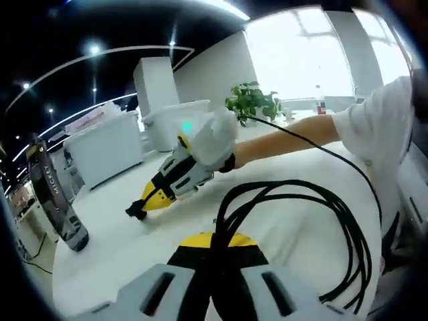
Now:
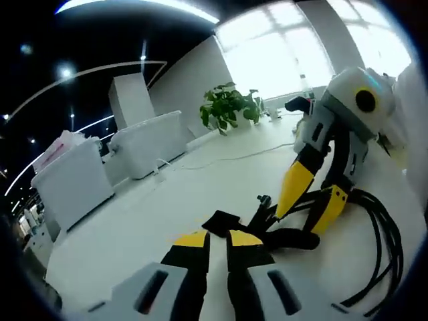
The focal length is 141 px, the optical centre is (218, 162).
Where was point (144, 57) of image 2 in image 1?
[173, 42]
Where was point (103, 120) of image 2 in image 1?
[125, 97]
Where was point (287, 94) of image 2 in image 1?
[303, 98]
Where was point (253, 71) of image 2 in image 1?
[277, 71]
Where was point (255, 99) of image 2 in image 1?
[274, 99]
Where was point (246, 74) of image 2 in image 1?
[270, 73]
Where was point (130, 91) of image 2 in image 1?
[156, 74]
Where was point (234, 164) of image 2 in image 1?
hidden
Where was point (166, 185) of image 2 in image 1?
hidden
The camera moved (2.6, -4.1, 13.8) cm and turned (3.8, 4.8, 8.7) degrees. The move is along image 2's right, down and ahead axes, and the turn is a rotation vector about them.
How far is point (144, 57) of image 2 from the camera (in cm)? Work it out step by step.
Same point in image 1: (173, 42)
Lens distortion: too large to triangulate
Depth ≈ 194.2 cm
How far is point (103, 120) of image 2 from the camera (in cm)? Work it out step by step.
Same point in image 1: (125, 97)
Lens distortion: too large to triangulate
Depth ≈ 366.9 cm
